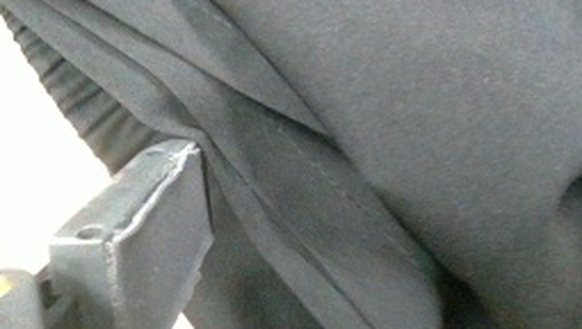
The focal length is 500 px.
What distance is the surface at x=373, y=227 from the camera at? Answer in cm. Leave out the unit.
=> 10.0
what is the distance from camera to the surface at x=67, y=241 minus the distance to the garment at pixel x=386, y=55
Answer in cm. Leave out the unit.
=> -2.4
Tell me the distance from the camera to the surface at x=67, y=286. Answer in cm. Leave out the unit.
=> 6.9
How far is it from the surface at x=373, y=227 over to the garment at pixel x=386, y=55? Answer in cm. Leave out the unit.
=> 3.4
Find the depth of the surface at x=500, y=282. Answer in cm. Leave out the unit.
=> 8.7
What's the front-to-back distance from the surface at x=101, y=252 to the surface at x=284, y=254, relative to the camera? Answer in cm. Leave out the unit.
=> 3.8
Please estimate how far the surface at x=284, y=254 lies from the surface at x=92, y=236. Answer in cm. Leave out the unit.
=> 4.3
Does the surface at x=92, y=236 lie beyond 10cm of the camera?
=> nope
